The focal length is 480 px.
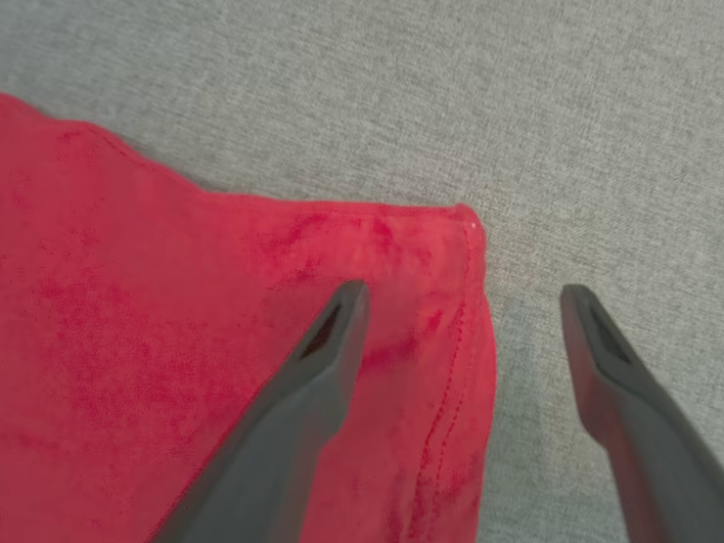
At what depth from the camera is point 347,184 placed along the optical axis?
0.470 ft

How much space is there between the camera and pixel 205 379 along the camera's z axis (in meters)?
0.138

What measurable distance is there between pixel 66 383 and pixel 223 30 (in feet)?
0.356

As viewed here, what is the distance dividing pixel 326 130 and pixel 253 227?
0.036 meters

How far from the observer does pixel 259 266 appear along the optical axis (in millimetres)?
135

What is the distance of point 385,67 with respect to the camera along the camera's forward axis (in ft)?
0.482

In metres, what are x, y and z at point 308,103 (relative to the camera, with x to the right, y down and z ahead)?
(-0.016, -0.050, 0.146)

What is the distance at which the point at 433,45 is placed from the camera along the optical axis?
0.147 metres

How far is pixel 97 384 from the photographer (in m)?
0.140

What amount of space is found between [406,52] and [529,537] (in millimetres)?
150

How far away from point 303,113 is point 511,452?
117mm

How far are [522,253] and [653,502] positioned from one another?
0.089m

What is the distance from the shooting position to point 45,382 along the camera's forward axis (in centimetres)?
14.0

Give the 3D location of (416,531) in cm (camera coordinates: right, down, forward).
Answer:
(1.5, 7.1, 13.1)

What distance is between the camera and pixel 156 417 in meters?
0.139

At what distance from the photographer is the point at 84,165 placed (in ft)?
0.466

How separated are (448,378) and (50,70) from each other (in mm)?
145

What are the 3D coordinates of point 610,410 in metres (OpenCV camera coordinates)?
(0.039, 0.022, 0.072)
